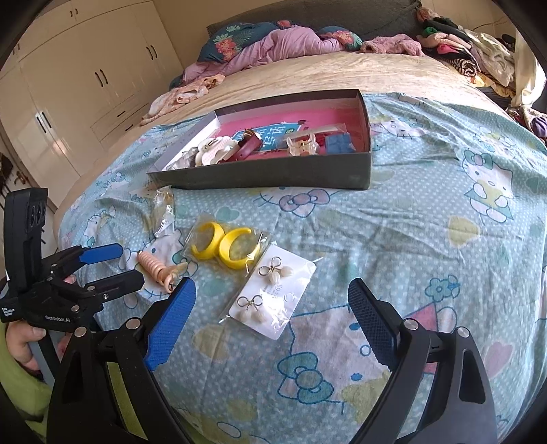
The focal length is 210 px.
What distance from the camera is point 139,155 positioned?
0.468 m

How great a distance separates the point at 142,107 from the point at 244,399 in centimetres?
277.1

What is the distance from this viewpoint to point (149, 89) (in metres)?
1.855

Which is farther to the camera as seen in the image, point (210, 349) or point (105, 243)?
point (105, 243)

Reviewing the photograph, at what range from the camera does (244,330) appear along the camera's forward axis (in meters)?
0.138

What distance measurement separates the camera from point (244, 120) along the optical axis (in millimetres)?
390

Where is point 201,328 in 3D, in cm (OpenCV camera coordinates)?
(-5.6, 8.2, 14.6)

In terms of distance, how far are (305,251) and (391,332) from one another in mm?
108

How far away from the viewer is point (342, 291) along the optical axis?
0.455 feet

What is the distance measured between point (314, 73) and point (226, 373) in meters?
0.814

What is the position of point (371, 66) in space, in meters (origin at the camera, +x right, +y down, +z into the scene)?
(0.385, -0.611, 0.570)

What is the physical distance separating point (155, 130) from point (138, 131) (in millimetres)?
420

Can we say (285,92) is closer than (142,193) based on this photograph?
No

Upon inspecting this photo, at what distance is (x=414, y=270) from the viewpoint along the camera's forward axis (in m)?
0.125

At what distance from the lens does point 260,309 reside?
5.37 inches

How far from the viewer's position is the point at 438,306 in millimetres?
102

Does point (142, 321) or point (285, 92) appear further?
point (285, 92)
